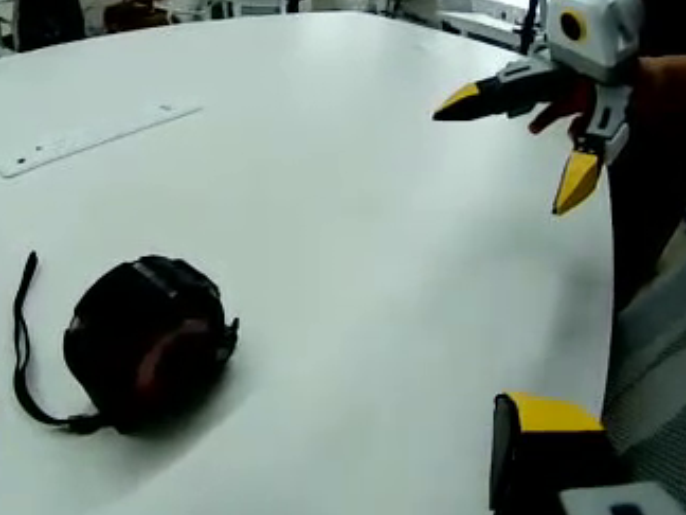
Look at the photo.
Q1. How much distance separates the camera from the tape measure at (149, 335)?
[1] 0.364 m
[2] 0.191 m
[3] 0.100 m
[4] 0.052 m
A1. 2

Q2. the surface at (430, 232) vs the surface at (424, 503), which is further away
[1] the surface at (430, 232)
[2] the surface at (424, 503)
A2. 1

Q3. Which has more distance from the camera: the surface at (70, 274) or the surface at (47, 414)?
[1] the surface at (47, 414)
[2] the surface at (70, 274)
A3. 2

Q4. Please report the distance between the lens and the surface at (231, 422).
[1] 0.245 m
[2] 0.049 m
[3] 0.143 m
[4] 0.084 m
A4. 1

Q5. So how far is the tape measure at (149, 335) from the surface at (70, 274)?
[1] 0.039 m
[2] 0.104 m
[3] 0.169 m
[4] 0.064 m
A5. 3

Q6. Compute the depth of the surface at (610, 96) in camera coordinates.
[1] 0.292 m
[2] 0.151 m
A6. 1

